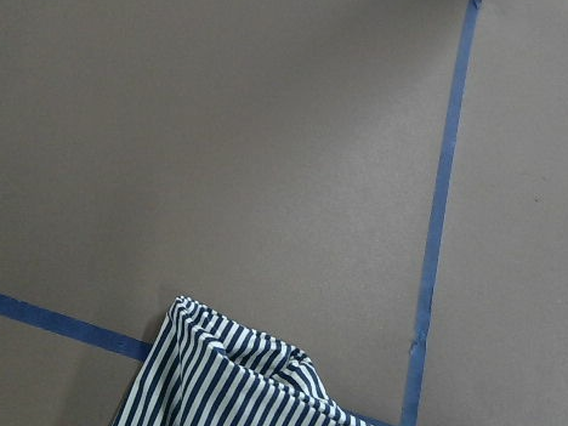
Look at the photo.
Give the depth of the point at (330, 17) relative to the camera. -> 41.7 cm
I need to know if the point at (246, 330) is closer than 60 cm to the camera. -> Yes
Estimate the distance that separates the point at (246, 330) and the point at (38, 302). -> 11.1 cm
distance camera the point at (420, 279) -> 35.9 cm
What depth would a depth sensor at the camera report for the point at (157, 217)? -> 32.1 cm
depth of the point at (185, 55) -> 36.8 cm
